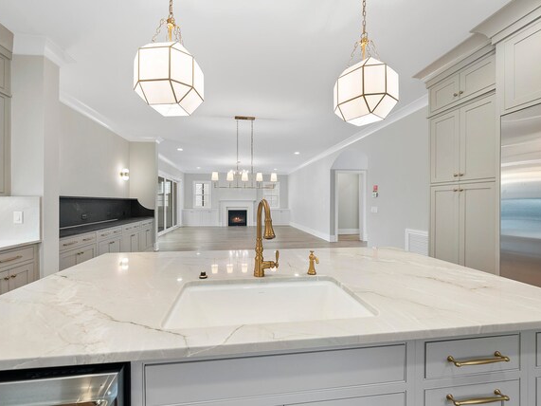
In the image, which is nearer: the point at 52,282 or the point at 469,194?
the point at 52,282

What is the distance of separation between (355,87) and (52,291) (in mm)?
1777

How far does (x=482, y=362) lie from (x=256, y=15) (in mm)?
2521

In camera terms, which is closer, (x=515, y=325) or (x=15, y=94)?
(x=515, y=325)

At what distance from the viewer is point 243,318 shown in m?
1.20

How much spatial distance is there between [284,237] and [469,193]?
6156 millimetres

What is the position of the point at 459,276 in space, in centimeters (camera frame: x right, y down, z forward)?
(93, 36, 133)

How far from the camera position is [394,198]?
4.73 m

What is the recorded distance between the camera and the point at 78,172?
3988 mm

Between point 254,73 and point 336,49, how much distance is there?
0.96m

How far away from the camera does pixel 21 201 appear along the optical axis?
237cm

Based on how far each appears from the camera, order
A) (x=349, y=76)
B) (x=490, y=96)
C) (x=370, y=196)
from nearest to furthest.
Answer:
(x=349, y=76) < (x=490, y=96) < (x=370, y=196)

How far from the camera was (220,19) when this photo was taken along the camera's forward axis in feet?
7.05

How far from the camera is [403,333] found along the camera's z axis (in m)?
0.76

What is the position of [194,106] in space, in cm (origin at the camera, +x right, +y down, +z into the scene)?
(-45, -57, 151)

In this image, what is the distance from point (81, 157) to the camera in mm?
4096

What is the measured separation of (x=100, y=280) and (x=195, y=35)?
2.23m

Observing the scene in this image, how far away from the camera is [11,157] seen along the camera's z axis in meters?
2.40

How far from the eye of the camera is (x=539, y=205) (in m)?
1.88

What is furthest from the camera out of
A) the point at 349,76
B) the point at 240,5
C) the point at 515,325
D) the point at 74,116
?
the point at 74,116

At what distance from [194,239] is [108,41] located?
6201 mm

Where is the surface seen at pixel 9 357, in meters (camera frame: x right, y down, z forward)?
(-0.62, 0.36, 0.58)

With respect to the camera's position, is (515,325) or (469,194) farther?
(469,194)
